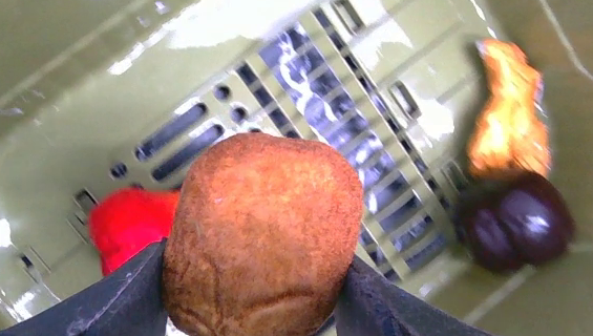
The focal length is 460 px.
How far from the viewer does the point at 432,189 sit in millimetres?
312

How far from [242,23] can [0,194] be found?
0.171m

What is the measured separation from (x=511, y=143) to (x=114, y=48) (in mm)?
249

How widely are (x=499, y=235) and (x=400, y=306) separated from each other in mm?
203

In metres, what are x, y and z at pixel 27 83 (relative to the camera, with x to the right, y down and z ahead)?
(-0.136, -0.043, 0.220)

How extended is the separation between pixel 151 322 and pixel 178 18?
200mm

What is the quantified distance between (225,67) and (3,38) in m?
0.124

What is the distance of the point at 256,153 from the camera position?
0.116 metres

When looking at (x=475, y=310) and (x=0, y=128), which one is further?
(x=475, y=310)

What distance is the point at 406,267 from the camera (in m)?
0.309

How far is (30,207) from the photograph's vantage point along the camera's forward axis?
0.801 feet

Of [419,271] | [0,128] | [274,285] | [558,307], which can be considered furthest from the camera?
[419,271]

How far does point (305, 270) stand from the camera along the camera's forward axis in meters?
0.108

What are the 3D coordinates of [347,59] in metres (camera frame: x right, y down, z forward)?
(0.031, -0.068, 0.293)

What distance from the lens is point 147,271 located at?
113 mm

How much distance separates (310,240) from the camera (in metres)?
0.109

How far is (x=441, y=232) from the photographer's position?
12.36 inches

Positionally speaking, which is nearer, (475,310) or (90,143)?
(90,143)

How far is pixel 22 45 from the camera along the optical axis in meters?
0.191

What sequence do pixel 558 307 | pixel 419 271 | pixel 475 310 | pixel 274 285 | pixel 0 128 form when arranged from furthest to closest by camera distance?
pixel 419 271 → pixel 475 310 → pixel 558 307 → pixel 0 128 → pixel 274 285

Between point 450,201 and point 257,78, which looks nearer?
point 257,78

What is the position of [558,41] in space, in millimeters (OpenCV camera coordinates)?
(154, -74, 285)

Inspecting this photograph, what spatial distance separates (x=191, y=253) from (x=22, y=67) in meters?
0.155
